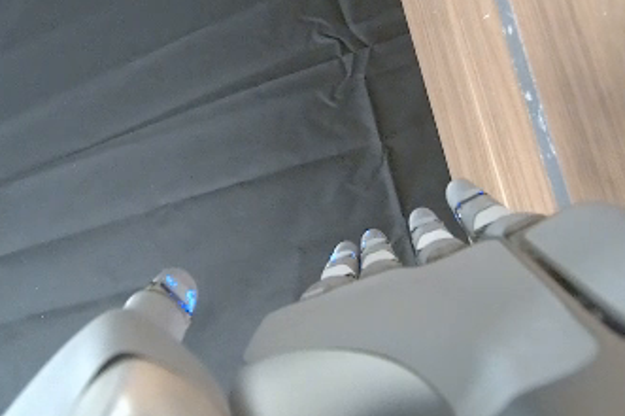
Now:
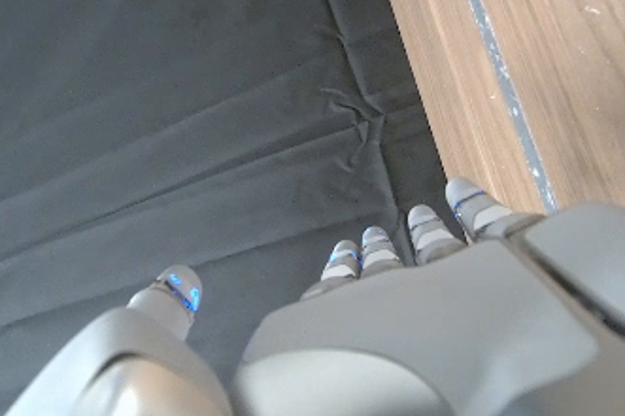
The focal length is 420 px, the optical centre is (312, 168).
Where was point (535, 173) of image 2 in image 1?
[527, 96]
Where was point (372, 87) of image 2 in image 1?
[358, 16]
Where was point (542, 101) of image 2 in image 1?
[541, 13]
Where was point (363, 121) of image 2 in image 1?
[348, 53]
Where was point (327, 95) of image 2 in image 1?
[310, 24]
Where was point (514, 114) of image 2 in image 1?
[508, 32]
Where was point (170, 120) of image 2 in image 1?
[143, 50]
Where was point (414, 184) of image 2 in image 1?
[399, 118]
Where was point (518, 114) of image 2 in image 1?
[513, 32]
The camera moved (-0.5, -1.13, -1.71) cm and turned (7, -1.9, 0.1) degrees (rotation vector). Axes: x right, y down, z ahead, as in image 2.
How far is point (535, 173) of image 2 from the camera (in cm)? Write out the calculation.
Match in image 1: (527, 96)
Lens distortion: small, but non-square pixels can throw off triangulation
Estimated depth ≈ 26.0 cm
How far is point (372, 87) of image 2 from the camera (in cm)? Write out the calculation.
Match in image 1: (358, 16)
Lens distortion: small, but non-square pixels can throw off triangulation
Estimated depth ≈ 54.6 cm
